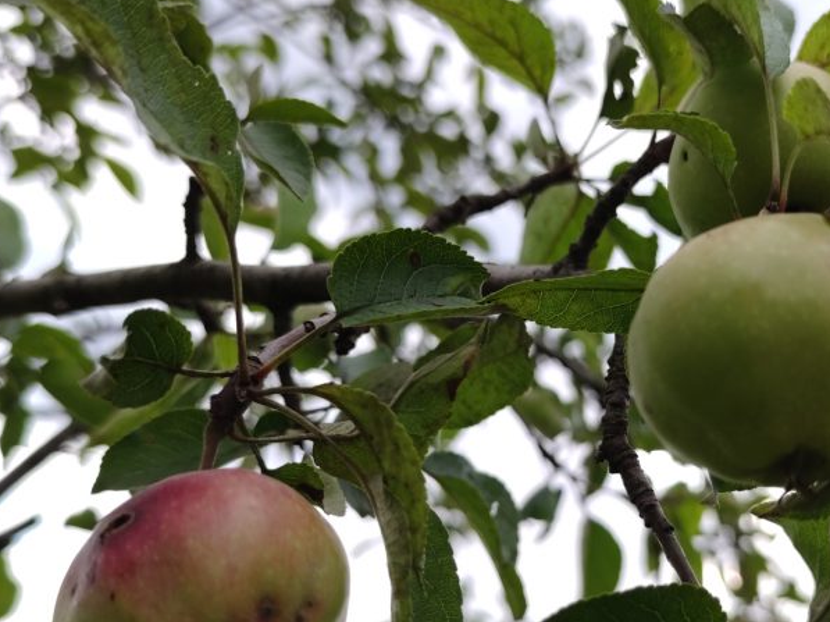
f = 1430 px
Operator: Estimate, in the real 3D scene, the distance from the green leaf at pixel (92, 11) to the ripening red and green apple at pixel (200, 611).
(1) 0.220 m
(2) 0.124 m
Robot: 2
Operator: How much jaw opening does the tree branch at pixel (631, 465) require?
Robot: 0.008 m
